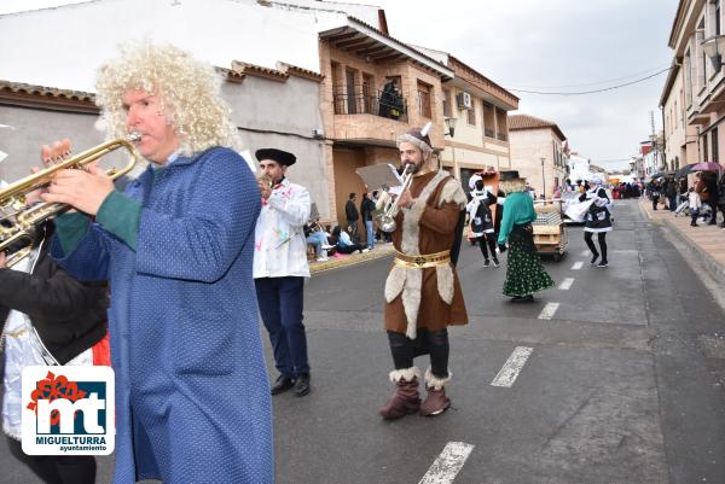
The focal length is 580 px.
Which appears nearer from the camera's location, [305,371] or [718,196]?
[305,371]

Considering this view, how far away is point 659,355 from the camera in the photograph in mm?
5430

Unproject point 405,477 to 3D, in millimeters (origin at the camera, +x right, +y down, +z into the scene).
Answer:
(243, 1332, 3301)

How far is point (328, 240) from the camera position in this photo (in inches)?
678

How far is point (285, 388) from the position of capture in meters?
4.86

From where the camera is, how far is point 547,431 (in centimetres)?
383

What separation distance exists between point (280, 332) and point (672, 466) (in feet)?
9.55

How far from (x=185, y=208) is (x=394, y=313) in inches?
107

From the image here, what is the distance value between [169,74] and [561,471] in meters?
2.91

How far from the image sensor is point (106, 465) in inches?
147

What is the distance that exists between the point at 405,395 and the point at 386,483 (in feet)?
3.35

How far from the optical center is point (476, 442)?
146 inches

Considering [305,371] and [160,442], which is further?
[305,371]

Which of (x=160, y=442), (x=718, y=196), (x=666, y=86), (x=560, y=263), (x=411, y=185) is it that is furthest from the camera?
(x=666, y=86)

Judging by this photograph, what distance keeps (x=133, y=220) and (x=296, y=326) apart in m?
3.26

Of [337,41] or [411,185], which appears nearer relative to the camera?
[411,185]

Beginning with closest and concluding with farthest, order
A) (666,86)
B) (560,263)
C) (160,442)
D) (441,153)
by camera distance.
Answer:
(160,442) < (560,263) < (441,153) < (666,86)

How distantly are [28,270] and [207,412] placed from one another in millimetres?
1084

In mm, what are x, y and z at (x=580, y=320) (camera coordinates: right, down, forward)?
(2587, 932, 6926)

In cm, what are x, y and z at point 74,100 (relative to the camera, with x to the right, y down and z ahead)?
(-595, -292, 1206)

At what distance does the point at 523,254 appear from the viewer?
27.3 feet

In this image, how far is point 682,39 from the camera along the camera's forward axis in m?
25.8

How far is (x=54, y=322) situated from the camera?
2.25m
